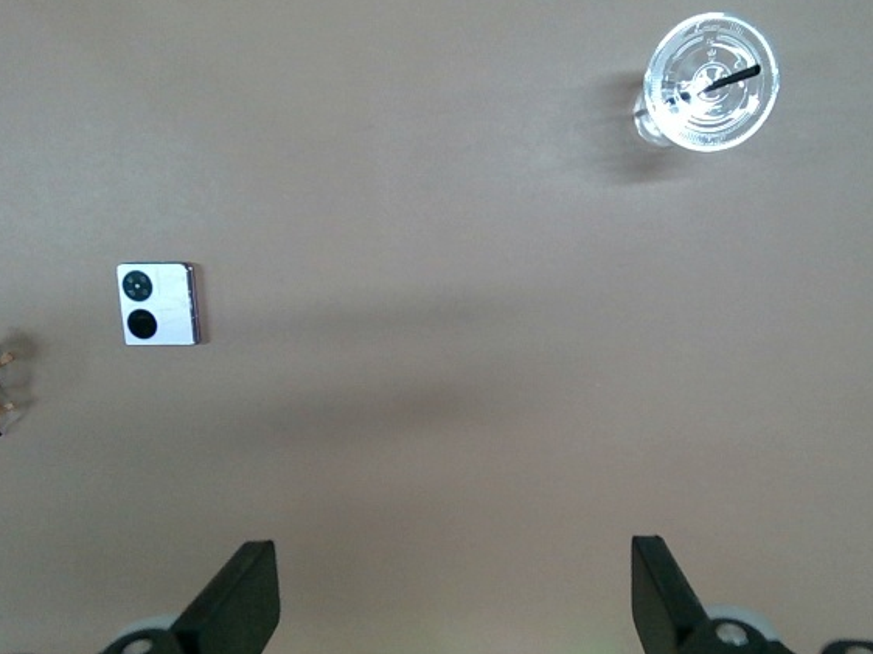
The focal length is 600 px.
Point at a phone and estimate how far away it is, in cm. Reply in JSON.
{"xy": [157, 299], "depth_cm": 61.1}
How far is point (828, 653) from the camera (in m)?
0.10
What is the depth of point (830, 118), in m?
0.57
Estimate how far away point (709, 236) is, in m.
0.60
